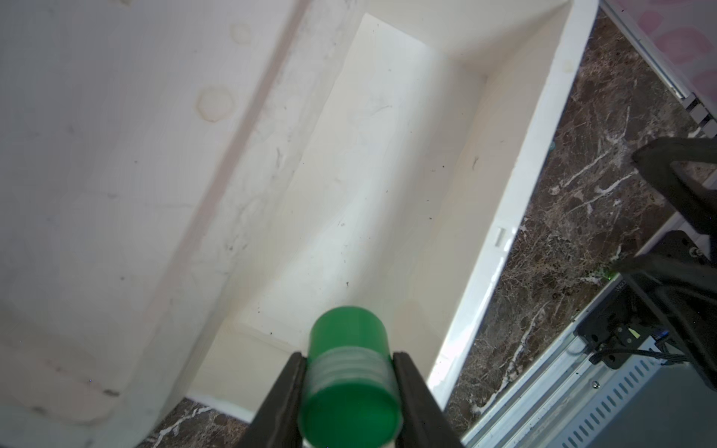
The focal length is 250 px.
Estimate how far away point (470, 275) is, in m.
0.132
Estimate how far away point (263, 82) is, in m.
0.101
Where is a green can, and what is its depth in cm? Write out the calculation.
Location: (349, 416)
Edge pixels: (305, 377), (394, 377)
Size in pixels = 394 - 305 = 89 px
Real size ≈ 2.6 cm
Distance from the camera = focal length · real size / size in pixels = 250 · 2.6 / 89 = 7.3 cm
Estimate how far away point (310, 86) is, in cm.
9.4
